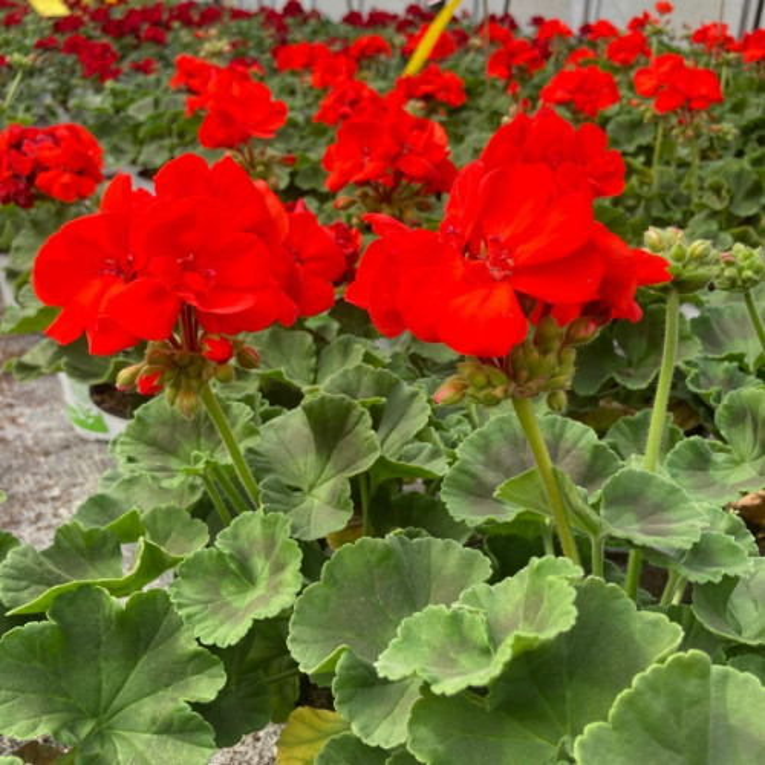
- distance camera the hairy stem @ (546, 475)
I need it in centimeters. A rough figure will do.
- around 50 centimeters
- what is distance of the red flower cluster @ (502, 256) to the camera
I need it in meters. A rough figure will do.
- around 0.46 meters
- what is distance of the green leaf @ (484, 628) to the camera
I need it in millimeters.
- around 475 millimeters
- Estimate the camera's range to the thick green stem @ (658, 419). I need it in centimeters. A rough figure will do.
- around 57 centimeters
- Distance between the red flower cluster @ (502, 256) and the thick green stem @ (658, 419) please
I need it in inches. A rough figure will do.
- around 6 inches
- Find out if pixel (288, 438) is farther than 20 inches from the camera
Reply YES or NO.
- YES
